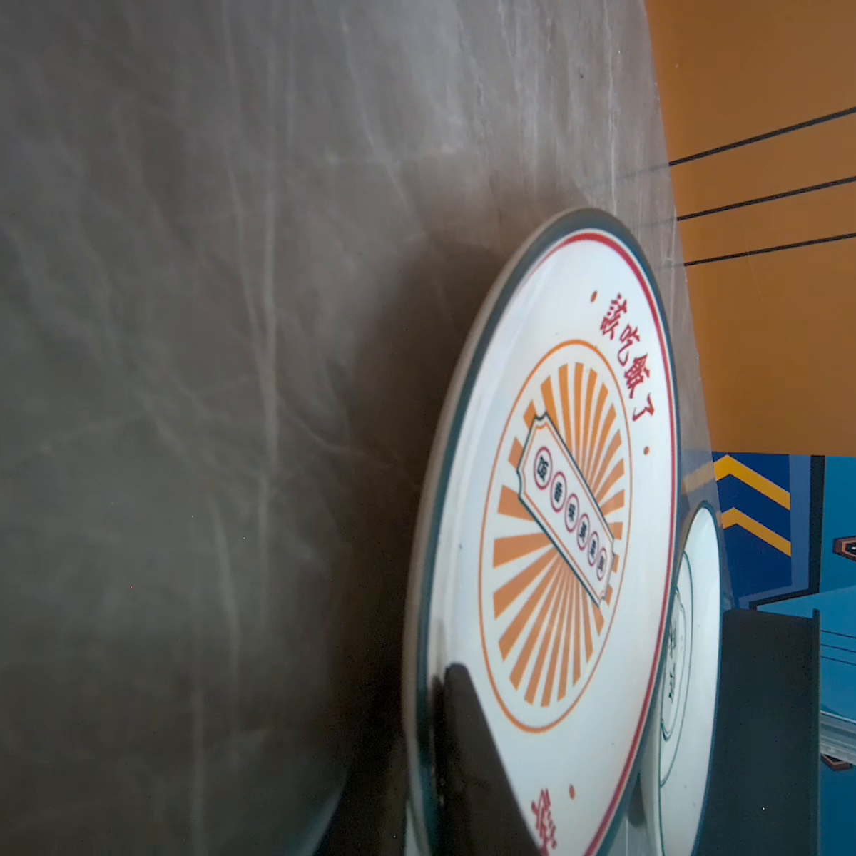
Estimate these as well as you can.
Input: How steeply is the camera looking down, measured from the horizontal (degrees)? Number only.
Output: 39
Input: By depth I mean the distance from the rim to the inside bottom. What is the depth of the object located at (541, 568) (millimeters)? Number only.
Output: 11
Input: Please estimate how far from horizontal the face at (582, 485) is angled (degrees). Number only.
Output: 3
